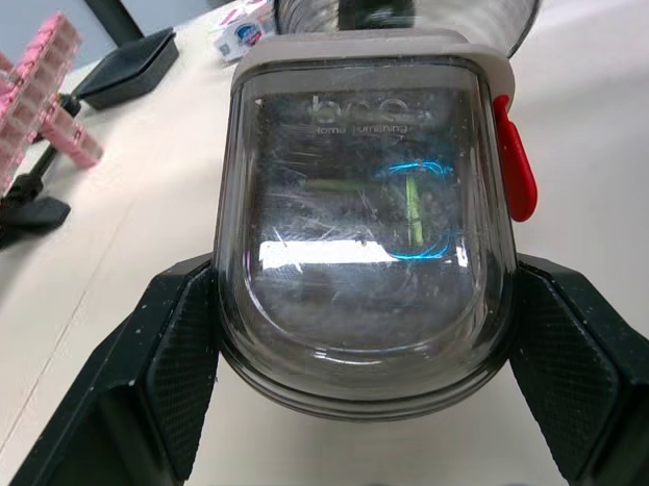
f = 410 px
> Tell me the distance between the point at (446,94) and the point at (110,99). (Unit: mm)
475 millimetres.
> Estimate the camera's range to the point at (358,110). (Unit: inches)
3.6 inches.
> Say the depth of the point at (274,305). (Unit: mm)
79 millimetres.
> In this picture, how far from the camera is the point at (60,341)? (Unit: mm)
220 millimetres.
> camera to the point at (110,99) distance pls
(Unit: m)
0.460 metres.
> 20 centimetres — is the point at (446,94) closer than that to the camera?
Yes.
